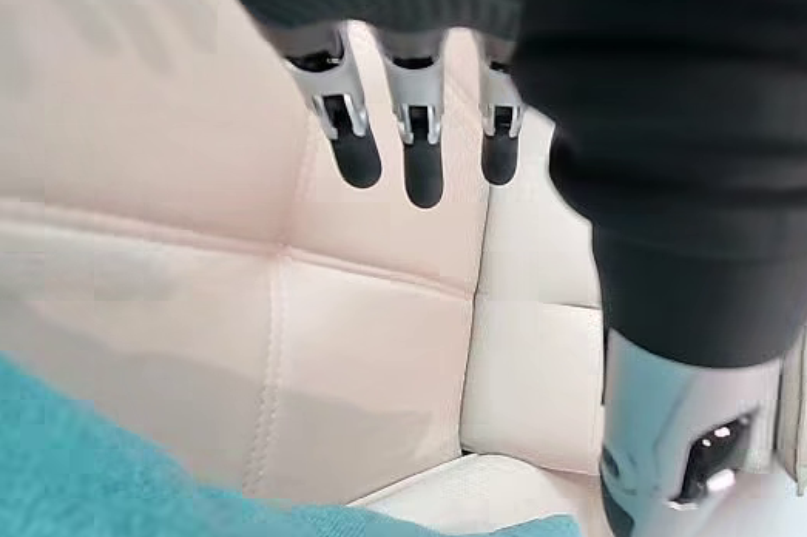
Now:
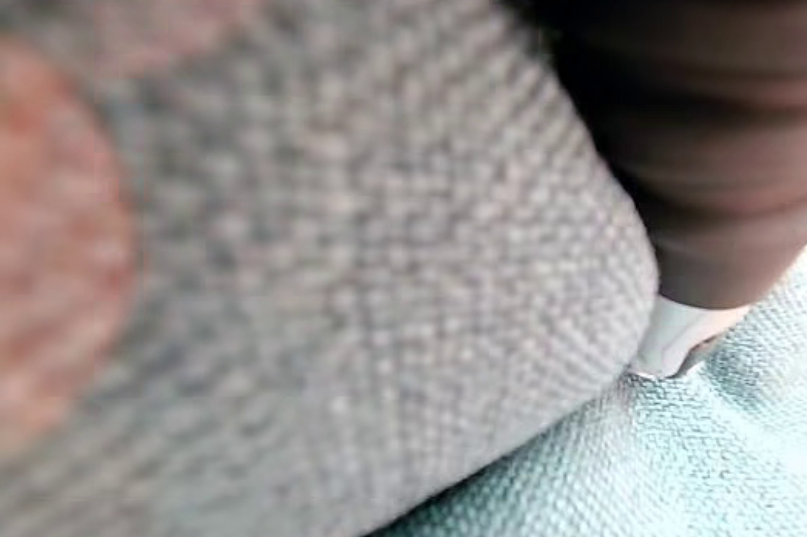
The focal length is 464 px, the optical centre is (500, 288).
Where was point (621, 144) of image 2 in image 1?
moved
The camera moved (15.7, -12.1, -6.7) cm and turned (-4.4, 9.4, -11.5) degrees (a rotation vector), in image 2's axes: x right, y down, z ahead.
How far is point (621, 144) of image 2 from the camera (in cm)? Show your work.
Same point in image 1: it moved, so can't triangulate
Depth by eye: about 6.3 cm
